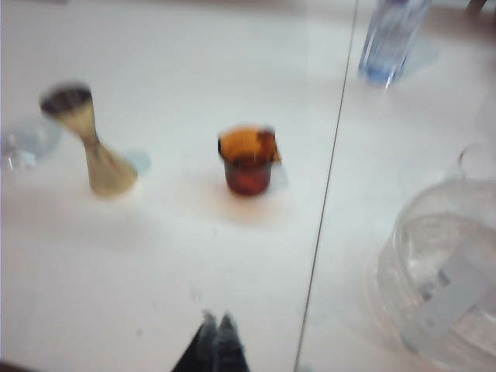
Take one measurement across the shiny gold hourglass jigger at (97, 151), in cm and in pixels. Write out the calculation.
True size ≈ 12.2 cm
Edge pixels: (57, 87), (122, 191)
Apparent size = √((122 - 57)² + (191 - 87)²) = 123 px
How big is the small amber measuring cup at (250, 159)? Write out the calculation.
True size ≈ 7.4 cm
Edge pixels: (242, 126), (258, 193)
Apparent size = √((258 - 242)² + (193 - 126)²) = 69 px
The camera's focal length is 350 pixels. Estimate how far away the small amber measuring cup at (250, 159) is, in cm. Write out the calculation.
Depth = focal length × true size / apparent size = 350 × 7.4 / 69 = 37.5 cm
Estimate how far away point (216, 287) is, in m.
0.33
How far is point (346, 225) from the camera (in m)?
0.37
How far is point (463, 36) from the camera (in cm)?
56.1
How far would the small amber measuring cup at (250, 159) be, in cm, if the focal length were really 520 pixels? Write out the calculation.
Depth = focal length × true size / apparent size = 520 × 7.4 / 69 = 55.8 cm
